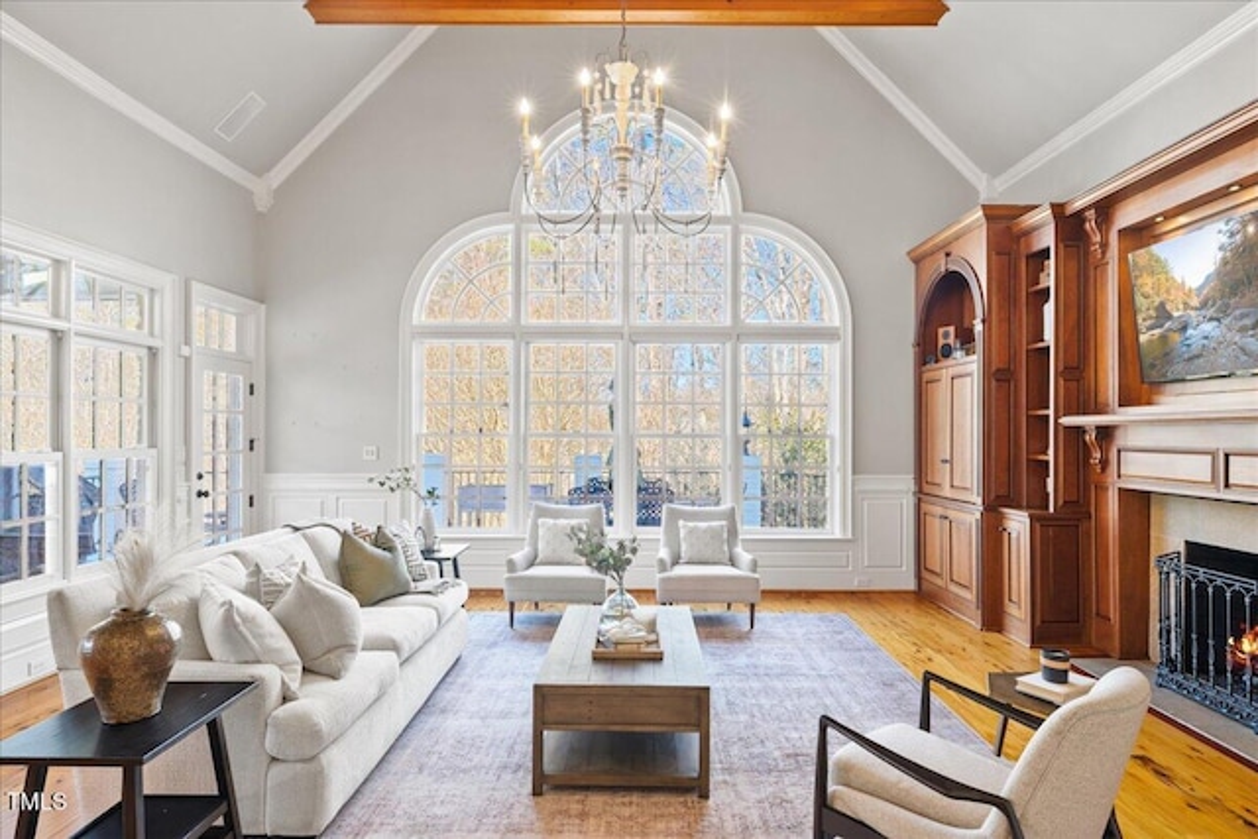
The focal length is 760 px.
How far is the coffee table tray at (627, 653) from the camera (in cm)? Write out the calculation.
Edge pixels: (591, 654), (663, 654)
True size ≈ 31.5 cm
Size in pixels = 663 − 591 = 72 px
Depth = focal length × true size / size in pixels = 760 × 31.5 / 72 = 332.5 cm
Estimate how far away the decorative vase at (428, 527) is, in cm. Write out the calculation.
Edge pixels: (425, 503), (431, 550)
True size ≈ 34.8 cm
Size in pixels = √((431 − 425)² + (550 − 503)²) = 47 px
Depth = focal length × true size / size in pixels = 760 × 34.8 / 47 = 562.7 cm
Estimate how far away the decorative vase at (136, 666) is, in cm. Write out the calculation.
Edge pixels: (128, 608), (128, 724)
True size ≈ 32.9 cm
Size in pixels = 724 − 608 = 116 px
Depth = focal length × true size / size in pixels = 760 × 32.9 / 116 = 215.6 cm
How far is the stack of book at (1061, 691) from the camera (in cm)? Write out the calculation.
Edge pixels: (1015, 684), (1094, 685)
True size ≈ 26.6 cm
Size in pixels = √((1094 − 1015)² + (685 − 684)²) = 79 px
Depth = focal length × true size / size in pixels = 760 × 26.6 / 79 = 255.9 cm
